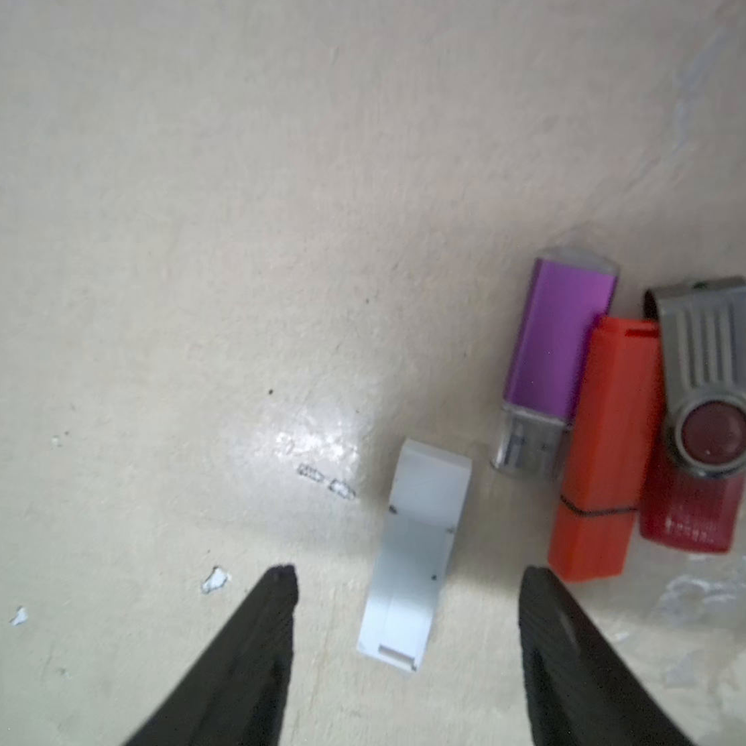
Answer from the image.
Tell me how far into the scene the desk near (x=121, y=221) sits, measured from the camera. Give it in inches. Roughly 4.9 inches
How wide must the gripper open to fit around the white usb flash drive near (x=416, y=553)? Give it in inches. Roughly 0.7 inches
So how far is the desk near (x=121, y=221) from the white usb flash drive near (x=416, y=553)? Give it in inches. Roughly 4.5 inches
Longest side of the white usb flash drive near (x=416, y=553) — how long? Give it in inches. Roughly 2.3 inches
